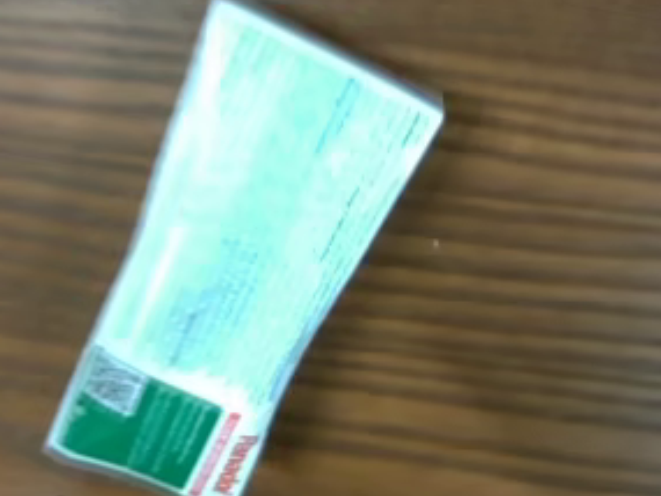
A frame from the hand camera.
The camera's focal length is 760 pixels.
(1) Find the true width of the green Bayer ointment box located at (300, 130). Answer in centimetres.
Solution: 4.5 cm.
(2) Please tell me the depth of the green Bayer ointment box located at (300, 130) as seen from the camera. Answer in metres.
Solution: 0.150 m.
